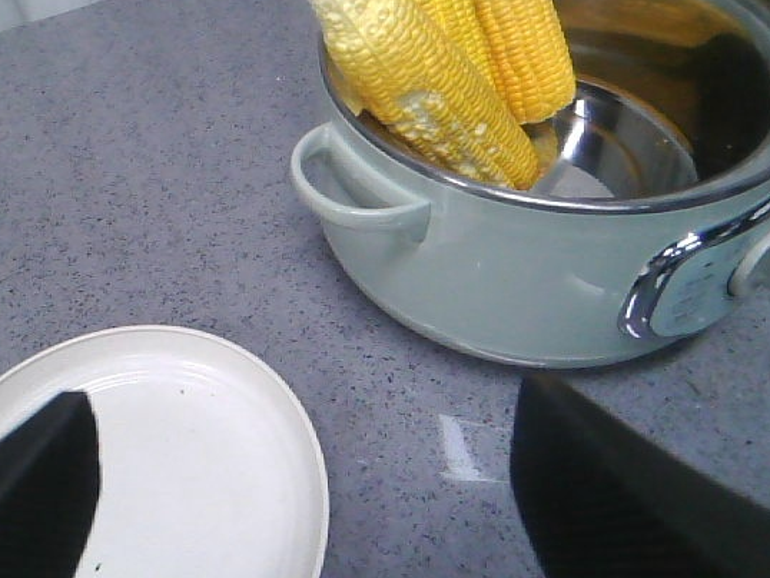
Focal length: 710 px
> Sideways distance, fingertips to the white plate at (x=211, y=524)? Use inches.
Left 1.6 in
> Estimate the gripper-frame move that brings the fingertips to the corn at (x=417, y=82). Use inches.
Right 2.0 in, then up 1.0 in, then forward 8.3 in
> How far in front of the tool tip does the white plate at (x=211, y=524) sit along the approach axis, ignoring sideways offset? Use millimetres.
164 mm
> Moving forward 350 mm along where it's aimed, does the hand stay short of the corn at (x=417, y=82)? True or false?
False
